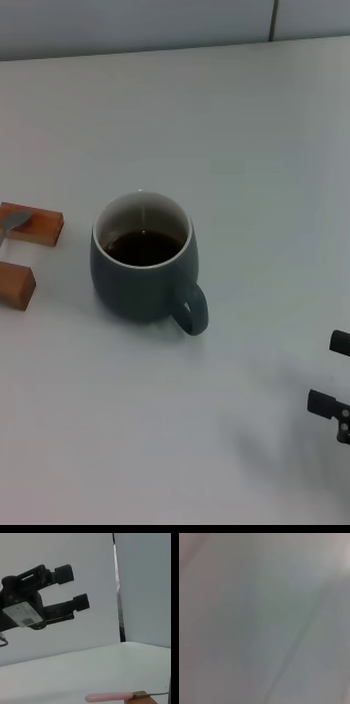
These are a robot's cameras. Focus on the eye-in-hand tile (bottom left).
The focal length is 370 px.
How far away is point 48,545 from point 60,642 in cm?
24.7

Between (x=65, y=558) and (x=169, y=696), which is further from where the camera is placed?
(x=65, y=558)

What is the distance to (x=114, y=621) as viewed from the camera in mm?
1044

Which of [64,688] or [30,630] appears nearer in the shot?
[64,688]

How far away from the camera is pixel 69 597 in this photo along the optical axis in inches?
38.42

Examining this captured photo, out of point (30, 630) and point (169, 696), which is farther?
point (30, 630)

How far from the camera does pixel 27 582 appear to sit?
472 millimetres

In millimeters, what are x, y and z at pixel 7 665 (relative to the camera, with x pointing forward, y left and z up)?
(902, 182, -111)

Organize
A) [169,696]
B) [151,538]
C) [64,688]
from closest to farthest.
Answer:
[169,696], [64,688], [151,538]

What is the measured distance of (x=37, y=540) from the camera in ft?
3.032

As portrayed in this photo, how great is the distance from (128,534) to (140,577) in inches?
4.69

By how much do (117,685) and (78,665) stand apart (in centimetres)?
19.7

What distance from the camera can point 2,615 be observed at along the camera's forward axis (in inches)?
19.13

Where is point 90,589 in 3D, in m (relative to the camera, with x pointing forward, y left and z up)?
(1.002, -0.012, 0.077)

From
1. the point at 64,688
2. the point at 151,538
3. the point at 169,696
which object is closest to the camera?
the point at 169,696

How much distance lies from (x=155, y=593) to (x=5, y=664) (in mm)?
401

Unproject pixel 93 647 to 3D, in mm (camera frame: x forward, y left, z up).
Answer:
(1023, -23, -79)

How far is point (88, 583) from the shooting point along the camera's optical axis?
99.7 cm

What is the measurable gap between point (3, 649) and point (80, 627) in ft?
0.670

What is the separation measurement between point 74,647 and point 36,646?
10.5 cm

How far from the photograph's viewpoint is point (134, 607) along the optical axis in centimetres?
101.3

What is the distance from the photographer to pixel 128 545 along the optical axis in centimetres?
98.1

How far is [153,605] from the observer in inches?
36.72
